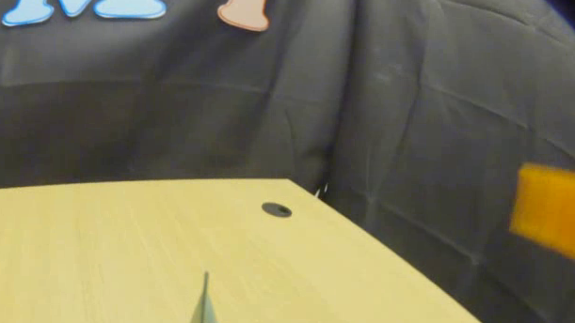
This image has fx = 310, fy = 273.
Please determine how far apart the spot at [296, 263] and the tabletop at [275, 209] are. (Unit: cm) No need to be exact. about 18 centimetres
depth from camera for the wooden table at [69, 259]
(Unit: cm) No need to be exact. about 26 centimetres
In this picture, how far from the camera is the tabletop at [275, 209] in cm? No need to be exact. about 56 centimetres
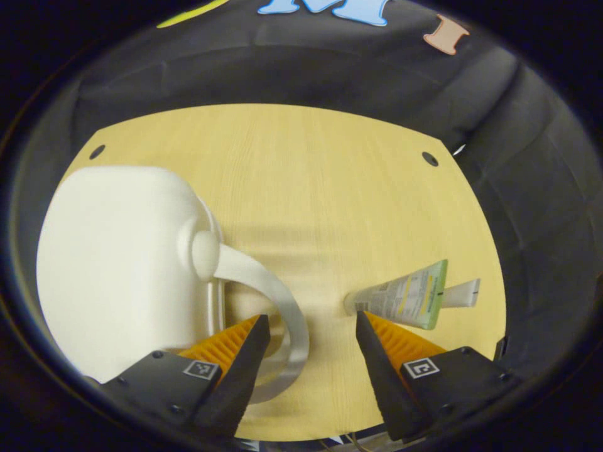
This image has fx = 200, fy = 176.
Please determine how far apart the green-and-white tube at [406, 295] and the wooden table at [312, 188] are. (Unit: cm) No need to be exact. about 25 centimetres
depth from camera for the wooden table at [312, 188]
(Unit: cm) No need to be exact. about 33 centimetres
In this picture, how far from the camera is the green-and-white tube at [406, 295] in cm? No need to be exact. about 14 centimetres
